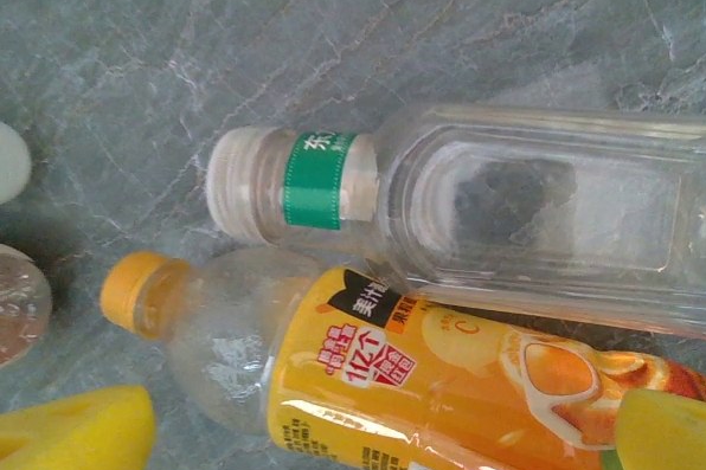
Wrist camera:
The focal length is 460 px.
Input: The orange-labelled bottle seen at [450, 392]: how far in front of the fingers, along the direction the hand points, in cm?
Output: 2.5
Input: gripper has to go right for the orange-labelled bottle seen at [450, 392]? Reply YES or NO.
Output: YES
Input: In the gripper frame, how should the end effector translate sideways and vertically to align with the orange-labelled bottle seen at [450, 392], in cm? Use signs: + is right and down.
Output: 1.8, 2.1
